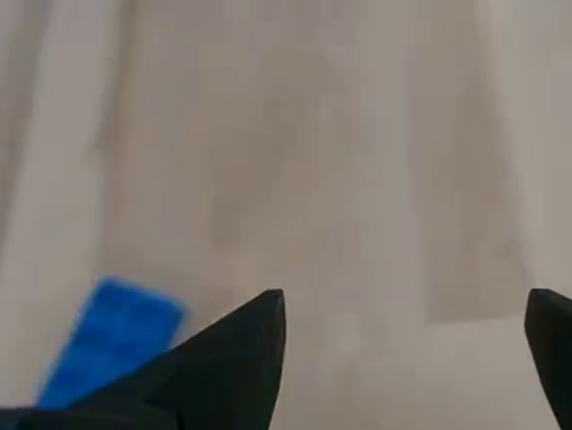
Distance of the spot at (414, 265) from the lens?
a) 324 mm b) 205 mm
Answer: b) 205 mm
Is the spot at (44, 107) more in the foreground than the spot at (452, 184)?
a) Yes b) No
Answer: b) No
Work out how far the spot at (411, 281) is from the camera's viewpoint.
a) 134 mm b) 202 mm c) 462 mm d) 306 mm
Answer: b) 202 mm
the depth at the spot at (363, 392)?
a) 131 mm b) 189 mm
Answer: b) 189 mm
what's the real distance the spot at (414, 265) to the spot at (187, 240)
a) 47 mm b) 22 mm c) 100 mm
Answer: c) 100 mm
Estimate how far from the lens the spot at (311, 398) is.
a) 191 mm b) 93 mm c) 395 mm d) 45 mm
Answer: a) 191 mm
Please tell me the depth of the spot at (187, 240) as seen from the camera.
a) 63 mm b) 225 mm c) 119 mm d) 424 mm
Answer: b) 225 mm
